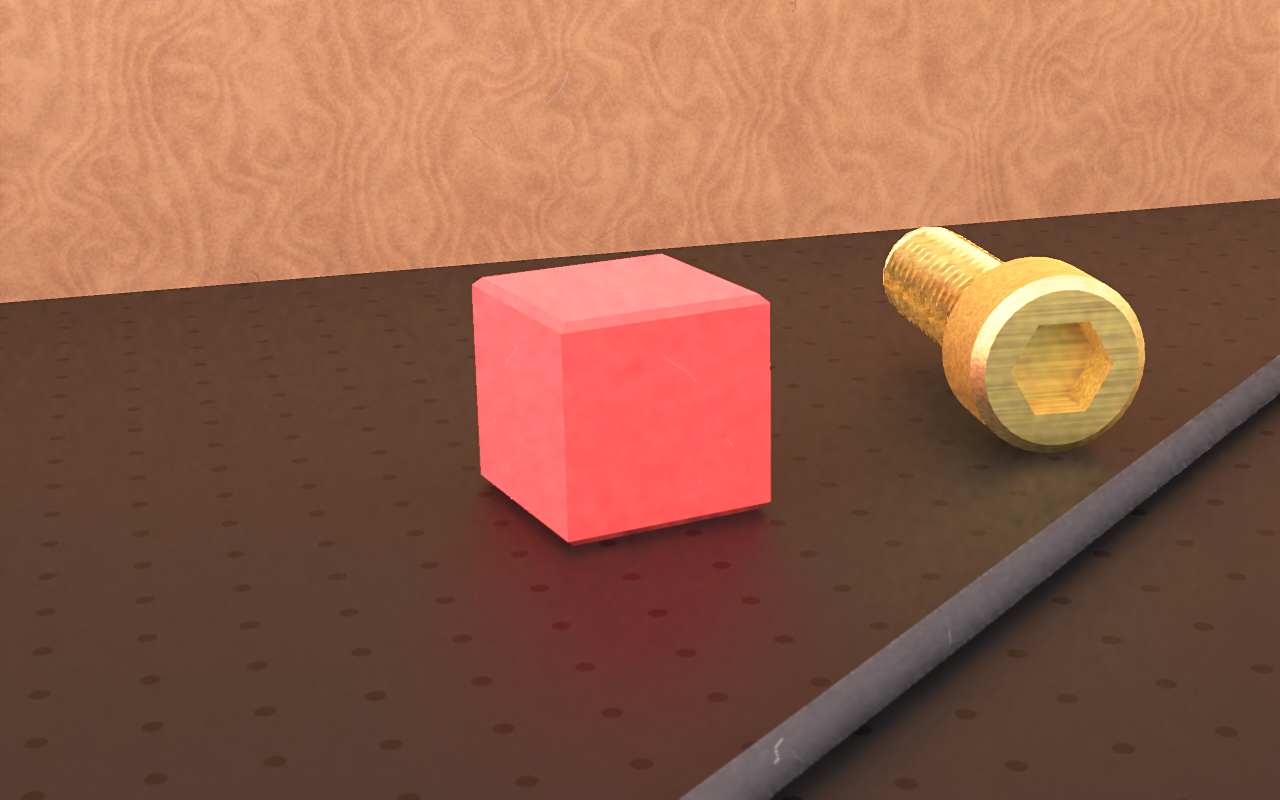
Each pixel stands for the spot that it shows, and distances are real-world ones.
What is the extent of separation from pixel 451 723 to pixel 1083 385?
0.462 ft

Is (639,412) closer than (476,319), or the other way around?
(639,412)

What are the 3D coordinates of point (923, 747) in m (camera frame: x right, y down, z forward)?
(0.033, 0.041, 0.218)

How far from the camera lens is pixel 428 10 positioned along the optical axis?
442 millimetres

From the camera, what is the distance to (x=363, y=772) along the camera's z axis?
0.706ft

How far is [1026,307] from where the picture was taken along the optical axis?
306 millimetres

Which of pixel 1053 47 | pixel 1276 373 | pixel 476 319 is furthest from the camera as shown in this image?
pixel 1053 47

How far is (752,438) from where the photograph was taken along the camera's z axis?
28.9 cm

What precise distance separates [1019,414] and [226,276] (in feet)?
0.702

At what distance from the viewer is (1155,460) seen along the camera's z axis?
0.971 ft

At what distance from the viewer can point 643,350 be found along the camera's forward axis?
27.6 centimetres

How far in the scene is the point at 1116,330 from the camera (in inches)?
12.22

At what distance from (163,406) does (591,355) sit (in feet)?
0.383

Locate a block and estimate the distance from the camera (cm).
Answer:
(623, 395), 27.7 cm

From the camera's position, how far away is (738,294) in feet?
0.932

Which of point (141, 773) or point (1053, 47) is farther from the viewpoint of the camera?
point (1053, 47)

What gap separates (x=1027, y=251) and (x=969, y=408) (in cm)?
15.3

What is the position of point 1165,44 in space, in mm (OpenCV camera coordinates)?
(140, -95, 497)
